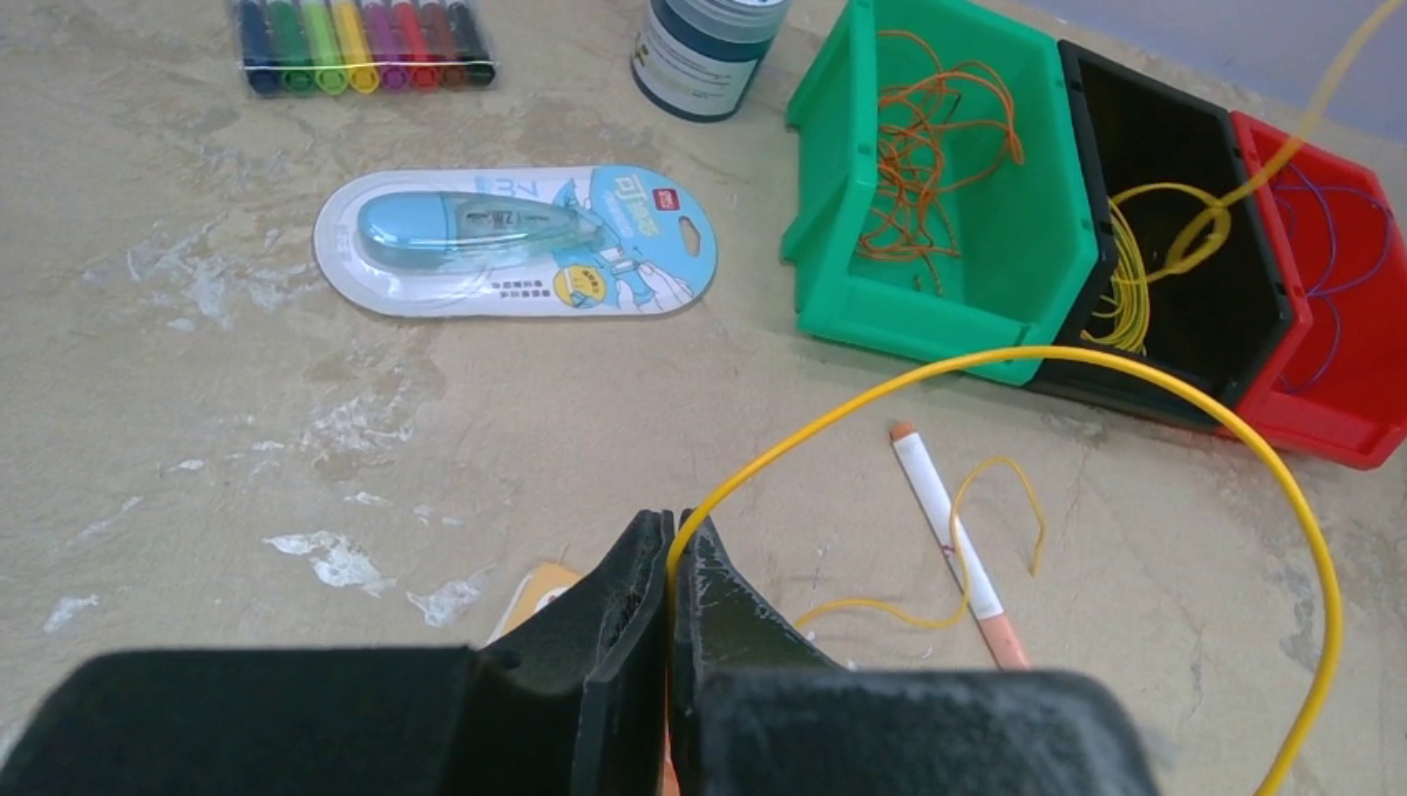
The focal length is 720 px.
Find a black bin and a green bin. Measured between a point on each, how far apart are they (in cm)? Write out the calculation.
Black bin: at (1155, 136), depth ≈ 41.0 cm
Green bin: at (1017, 214), depth ≈ 35.4 cm
Difference across the image ≈ 12.2 cm
Depth difference = 41.0 − 35.4 = 5.6 cm
Total distance = √(difference across the image² + depth difference²) = √(12.2² + 5.6²) = 13.4 cm
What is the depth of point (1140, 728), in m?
0.319
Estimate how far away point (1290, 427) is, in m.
0.384
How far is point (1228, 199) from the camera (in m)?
0.380
